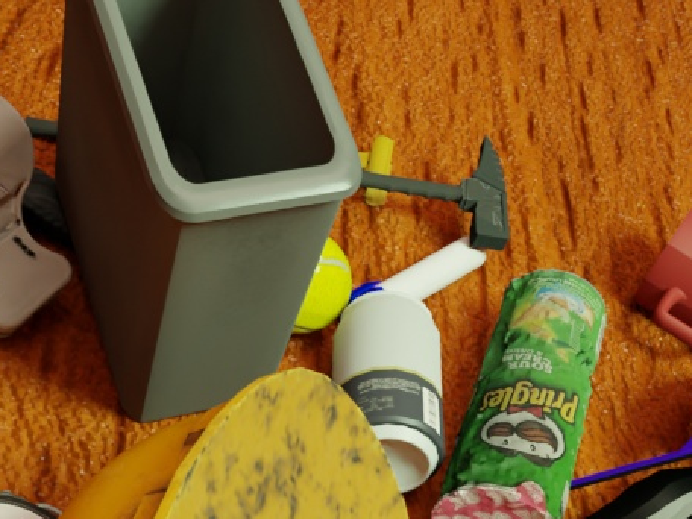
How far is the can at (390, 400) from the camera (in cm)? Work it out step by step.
Edges: (393, 293), (402, 491)
Actual size ≈ 11.6 cm
Apparent size = √((402 − 393)² + (491 − 293)²) = 198 px
Focal length ≈ 1390 px
Depth = focal length × actual size ÷ apparent size = 1390 × 11.6 ÷ 198 = 81.4 cm
